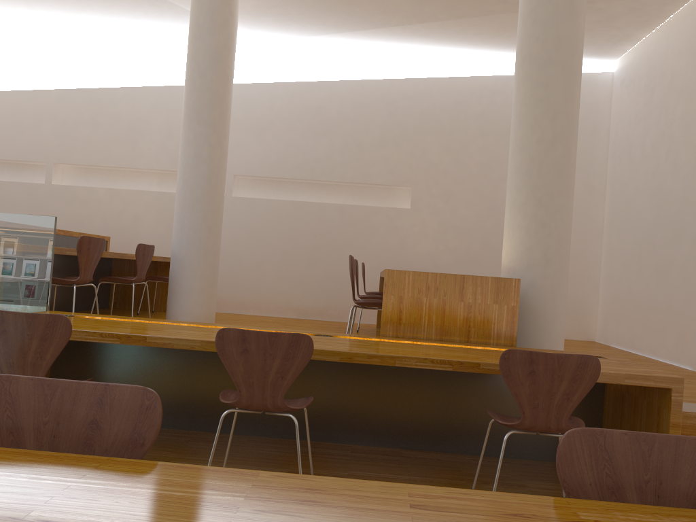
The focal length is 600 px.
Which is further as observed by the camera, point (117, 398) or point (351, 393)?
point (351, 393)

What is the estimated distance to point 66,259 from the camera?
567 cm

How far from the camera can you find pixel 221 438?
10.7ft

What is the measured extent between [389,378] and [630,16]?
451cm

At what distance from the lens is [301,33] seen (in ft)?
22.3

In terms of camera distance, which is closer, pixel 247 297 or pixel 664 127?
pixel 664 127

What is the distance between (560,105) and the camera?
150 inches

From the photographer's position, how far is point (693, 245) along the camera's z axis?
494 centimetres

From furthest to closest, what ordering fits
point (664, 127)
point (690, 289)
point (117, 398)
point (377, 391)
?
point (664, 127)
point (690, 289)
point (377, 391)
point (117, 398)

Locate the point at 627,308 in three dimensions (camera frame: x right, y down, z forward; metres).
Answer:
(2.85, 0.49, 6.13)

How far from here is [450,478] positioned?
2.88 meters

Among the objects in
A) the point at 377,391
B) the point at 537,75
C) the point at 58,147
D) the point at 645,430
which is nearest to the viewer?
the point at 645,430

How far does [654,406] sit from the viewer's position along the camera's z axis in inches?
106

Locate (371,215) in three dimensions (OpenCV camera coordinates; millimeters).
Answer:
(275, -538, 7072)

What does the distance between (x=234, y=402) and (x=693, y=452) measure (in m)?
1.71

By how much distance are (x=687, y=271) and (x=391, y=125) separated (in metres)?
3.54

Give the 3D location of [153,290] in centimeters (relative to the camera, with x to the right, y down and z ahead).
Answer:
(-214, 33, 663)

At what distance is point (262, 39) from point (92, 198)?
9.11 feet

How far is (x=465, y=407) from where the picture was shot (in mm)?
3308

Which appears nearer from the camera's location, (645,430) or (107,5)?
(645,430)

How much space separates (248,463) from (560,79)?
9.64 feet

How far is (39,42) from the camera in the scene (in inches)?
293

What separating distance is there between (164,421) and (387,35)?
16.2 ft
